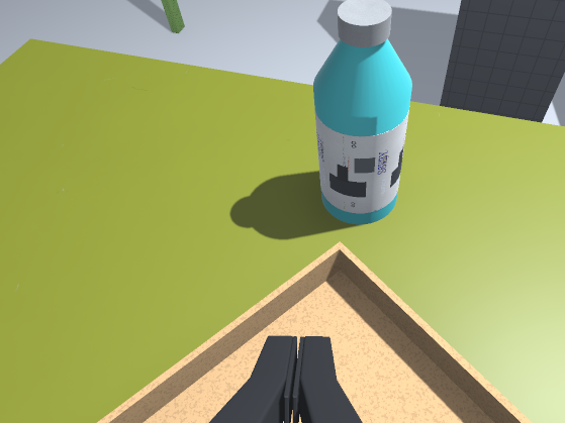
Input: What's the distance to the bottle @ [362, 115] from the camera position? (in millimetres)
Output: Approximately 268 mm
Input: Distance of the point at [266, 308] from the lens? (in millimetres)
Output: Approximately 293 mm
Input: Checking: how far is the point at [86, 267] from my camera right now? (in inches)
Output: Approximately 14.3 in
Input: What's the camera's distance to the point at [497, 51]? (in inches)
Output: Approximately 51.2 in
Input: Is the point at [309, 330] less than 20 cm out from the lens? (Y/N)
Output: N
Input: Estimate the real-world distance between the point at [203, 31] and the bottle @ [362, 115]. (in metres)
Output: Approximately 2.246 m
